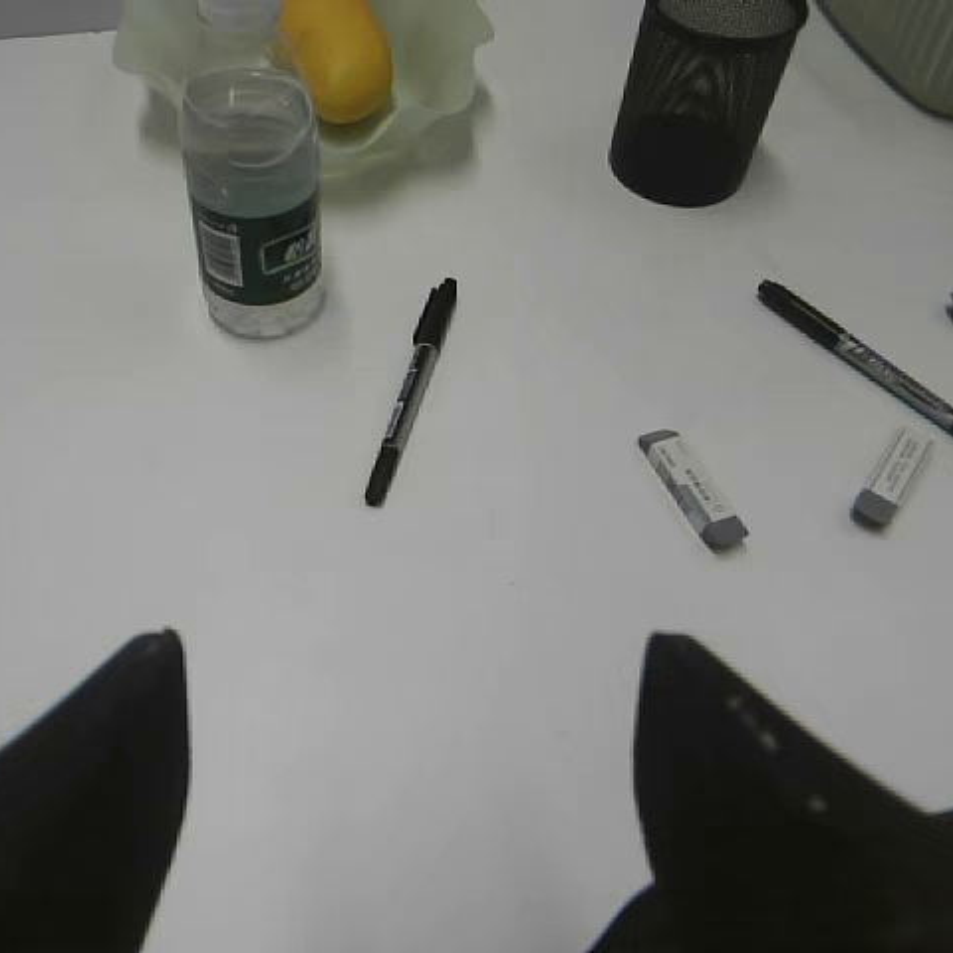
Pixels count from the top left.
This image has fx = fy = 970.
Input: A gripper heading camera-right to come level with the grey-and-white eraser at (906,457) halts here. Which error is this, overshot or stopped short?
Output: stopped short
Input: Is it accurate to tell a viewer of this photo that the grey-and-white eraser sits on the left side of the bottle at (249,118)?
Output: no
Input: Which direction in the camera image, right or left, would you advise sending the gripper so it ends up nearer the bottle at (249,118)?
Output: left
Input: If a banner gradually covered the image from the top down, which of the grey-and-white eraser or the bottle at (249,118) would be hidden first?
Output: the bottle
